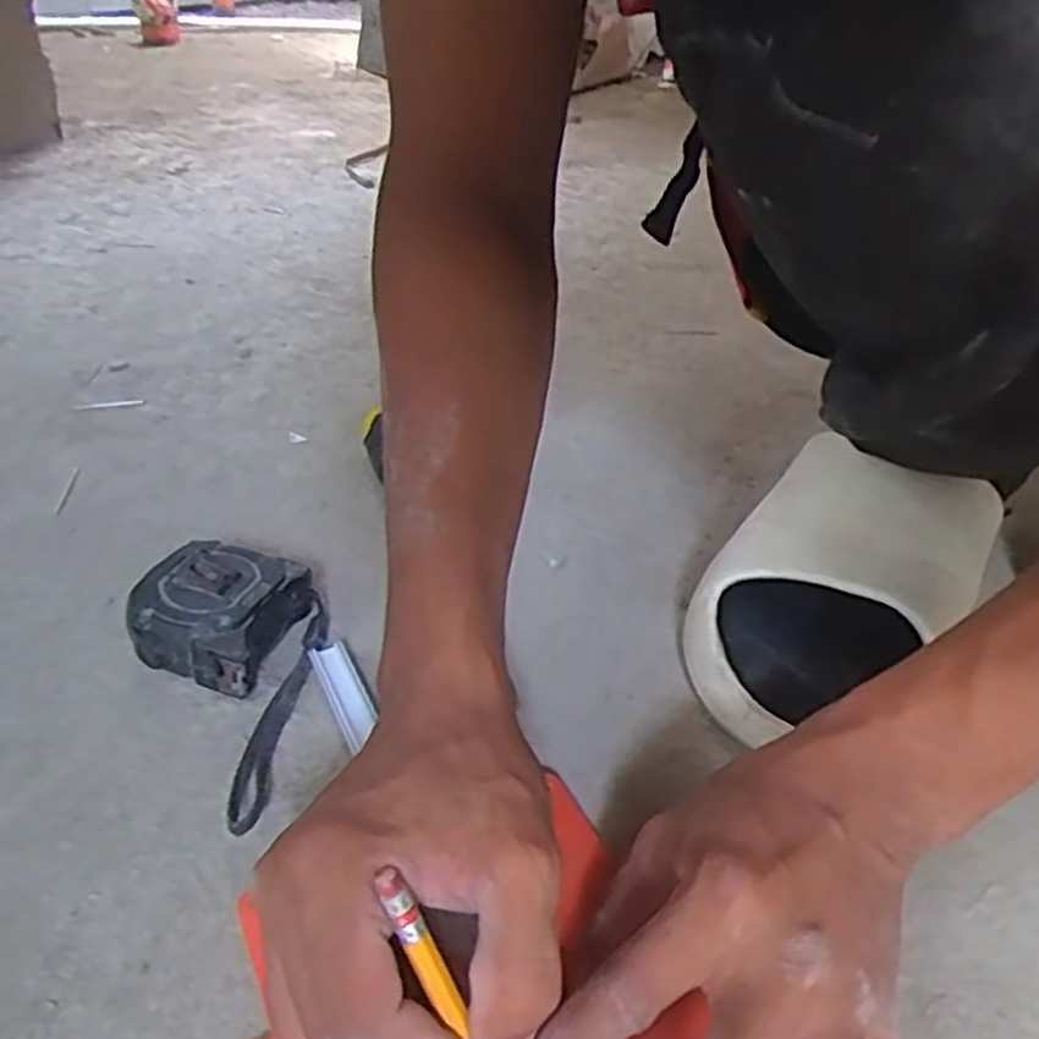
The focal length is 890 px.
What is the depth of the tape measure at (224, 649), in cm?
37.2
